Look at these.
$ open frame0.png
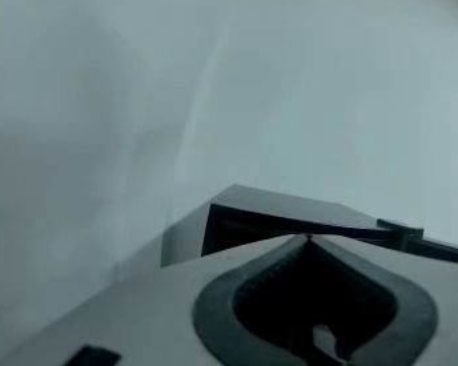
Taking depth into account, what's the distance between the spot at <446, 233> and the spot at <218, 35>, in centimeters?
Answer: About 130.5 centimeters, straight-line.
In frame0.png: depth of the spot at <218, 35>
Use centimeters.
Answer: Close to 58.4 centimeters.
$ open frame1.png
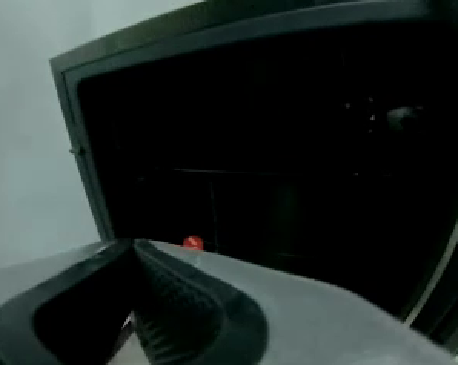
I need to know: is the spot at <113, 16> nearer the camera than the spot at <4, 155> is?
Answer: No.
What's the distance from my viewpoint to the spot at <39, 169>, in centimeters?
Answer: The depth is 43.7 centimeters.
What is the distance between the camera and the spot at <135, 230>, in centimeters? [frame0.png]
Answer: Roughly 63.2 centimeters from the viewpoint.
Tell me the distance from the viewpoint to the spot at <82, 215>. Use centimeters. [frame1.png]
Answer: Around 58.7 centimeters.
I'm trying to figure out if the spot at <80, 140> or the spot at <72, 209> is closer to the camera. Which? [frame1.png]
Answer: The spot at <80, 140> is closest.
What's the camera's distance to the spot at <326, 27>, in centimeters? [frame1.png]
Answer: Somewhere near 14.1 centimeters.
